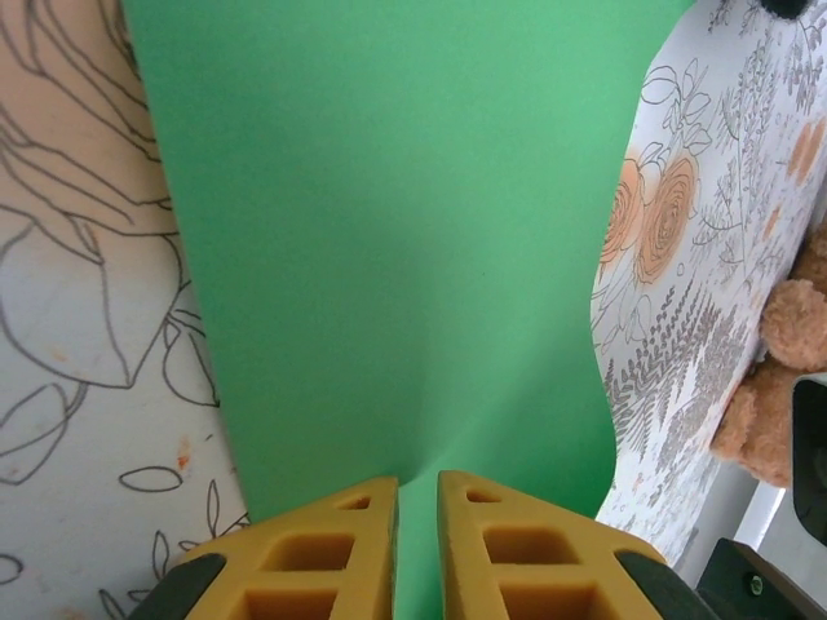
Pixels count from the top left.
alignment offset from the gripper's centerline to the green paper sheet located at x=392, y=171:
0.4 cm to the left, 5.9 cm up
